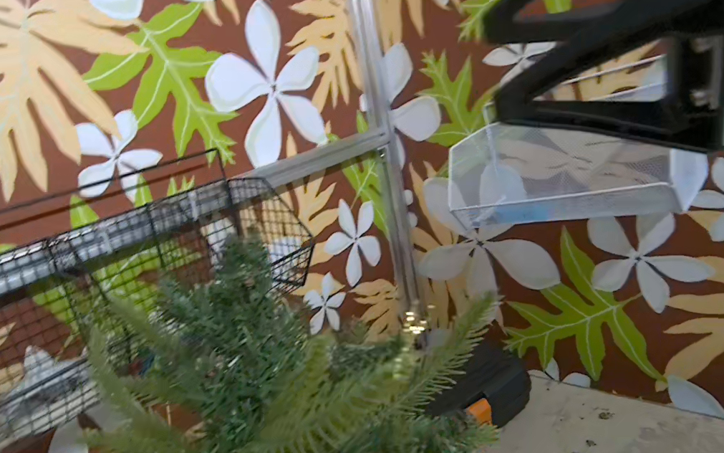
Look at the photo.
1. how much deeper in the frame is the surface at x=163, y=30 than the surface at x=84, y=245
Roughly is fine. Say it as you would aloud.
Ten centimetres.
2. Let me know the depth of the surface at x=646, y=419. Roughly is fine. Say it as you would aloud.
Sixty-six centimetres.
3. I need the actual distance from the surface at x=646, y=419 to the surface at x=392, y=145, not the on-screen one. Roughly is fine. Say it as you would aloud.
Fifty-four centimetres.
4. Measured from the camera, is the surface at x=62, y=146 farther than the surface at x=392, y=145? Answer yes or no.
No.
